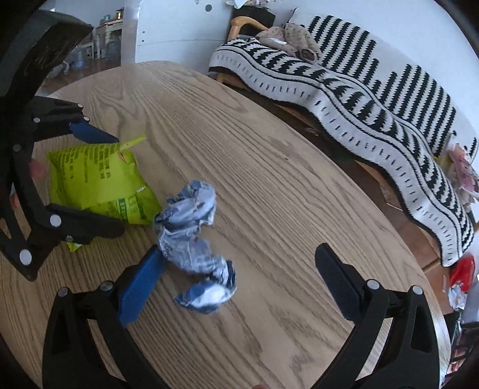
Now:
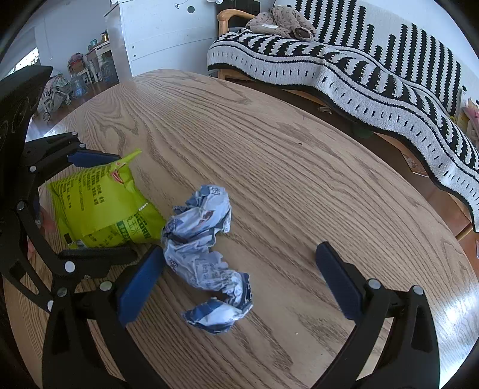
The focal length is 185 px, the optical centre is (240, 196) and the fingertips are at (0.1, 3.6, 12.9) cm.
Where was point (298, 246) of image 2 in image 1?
[272, 245]
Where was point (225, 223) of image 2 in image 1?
[210, 216]
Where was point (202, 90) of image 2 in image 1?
[203, 90]
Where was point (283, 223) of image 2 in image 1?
[262, 223]
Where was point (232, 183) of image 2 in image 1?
[221, 181]
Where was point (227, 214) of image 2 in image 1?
[212, 208]
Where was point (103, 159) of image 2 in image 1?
[102, 136]
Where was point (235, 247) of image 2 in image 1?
[218, 238]
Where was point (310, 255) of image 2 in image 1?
[282, 254]
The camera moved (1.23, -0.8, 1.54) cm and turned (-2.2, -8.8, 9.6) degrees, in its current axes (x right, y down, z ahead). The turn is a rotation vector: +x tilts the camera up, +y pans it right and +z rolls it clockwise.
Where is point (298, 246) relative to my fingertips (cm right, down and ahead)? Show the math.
Same point in image 1: (272, 245)
Lens distortion: too large to triangulate
Estimated depth: about 12.0 cm
Right of the camera: about 4.0 cm
Down from the camera: about 3.5 cm
Offset = (right, down, depth) - fingertips = (4.0, 3.5, 12.0) - (0.1, 3.6, 12.9) = (3.9, -0.1, -0.9) cm
Is that point where the fingertips would close? maybe
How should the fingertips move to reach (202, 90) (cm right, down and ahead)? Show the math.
Same point in image 1: (203, 90)
Lens distortion: too large to triangulate
Estimated depth: about 27.1 cm
Right of the camera: about -6.4 cm
Down from the camera: about -18.0 cm
Offset = (right, down, depth) - fingertips = (-6.4, -18.0, 27.1) - (0.1, 3.6, 12.9) = (-6.5, -21.6, 14.2) cm
Is that point where the fingertips would close? no
